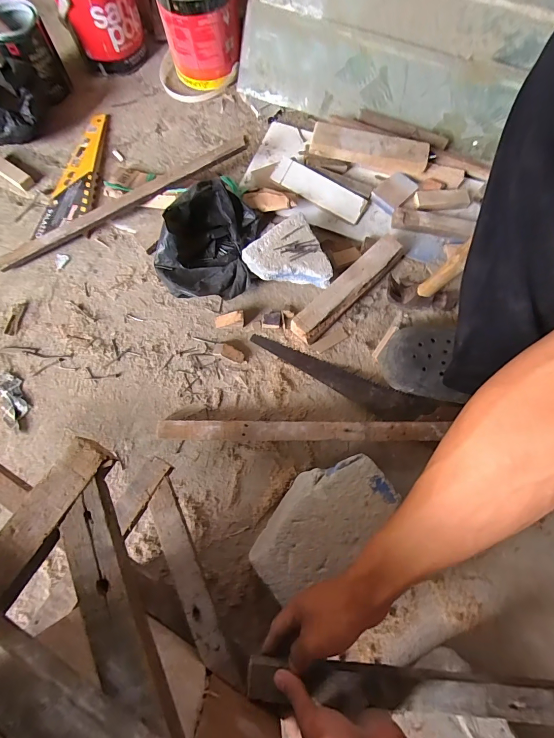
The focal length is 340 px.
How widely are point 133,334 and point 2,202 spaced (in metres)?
0.380

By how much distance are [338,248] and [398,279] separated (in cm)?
12.4

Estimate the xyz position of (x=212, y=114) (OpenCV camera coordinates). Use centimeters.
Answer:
(-13.4, -53.1, 71.0)

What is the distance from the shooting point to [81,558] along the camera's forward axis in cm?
23.5

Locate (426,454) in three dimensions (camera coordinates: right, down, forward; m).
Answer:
(0.232, 0.133, 0.529)

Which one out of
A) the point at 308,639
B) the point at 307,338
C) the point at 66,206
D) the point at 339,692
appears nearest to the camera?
the point at 308,639

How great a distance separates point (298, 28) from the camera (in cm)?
63.3

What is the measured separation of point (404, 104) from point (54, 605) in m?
0.954

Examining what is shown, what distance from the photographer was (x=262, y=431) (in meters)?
0.508

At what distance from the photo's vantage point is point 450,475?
253mm

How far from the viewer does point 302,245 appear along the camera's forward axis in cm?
55.1

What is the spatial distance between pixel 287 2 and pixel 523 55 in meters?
0.432

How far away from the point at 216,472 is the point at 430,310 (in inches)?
17.79

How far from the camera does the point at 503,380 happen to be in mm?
234

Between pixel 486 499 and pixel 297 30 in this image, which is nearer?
pixel 486 499

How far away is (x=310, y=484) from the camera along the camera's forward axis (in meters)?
0.457

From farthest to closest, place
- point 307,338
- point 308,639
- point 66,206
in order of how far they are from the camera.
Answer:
point 66,206, point 307,338, point 308,639

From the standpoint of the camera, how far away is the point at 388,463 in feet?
1.717

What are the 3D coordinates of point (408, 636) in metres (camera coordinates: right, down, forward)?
(0.178, 0.363, 0.462)

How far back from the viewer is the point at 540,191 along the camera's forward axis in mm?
236

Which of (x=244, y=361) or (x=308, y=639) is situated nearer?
(x=308, y=639)

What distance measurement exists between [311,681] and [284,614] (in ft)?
0.234

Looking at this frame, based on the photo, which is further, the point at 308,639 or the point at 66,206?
the point at 66,206
